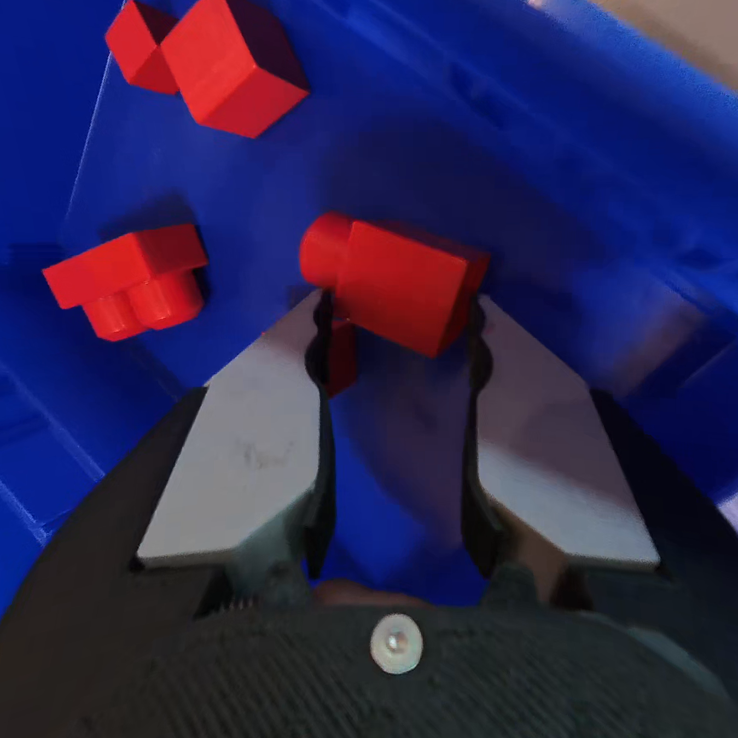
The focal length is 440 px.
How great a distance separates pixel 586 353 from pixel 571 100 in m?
0.106

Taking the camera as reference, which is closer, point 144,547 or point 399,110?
point 144,547

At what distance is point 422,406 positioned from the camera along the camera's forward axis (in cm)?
17.6

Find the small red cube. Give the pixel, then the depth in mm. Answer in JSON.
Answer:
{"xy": [340, 356], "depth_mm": 171}

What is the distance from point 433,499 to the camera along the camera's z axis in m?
0.186

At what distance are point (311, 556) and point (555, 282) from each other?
110mm

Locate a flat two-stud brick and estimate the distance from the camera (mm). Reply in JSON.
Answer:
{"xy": [127, 282], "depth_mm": 184}

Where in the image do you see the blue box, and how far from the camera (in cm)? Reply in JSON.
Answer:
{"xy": [587, 106], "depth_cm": 4.9}

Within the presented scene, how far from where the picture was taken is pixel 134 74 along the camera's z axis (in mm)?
166

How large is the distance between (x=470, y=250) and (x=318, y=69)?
0.289 ft

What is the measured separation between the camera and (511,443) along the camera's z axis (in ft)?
0.261

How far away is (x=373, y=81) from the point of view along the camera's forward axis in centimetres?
14.6

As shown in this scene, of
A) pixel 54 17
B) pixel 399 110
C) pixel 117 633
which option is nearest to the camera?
pixel 117 633

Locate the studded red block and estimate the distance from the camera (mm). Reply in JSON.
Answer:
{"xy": [397, 282], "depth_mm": 133}

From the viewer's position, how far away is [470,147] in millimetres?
138

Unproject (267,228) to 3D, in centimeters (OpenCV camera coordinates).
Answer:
(-4.1, -5.9, 18.4)

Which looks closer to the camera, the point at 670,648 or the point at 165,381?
the point at 670,648

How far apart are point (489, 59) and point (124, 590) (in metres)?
0.086

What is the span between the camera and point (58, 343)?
0.229 meters

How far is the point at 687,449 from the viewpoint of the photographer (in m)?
0.108

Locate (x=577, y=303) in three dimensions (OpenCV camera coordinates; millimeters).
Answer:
(69, -21, 137)
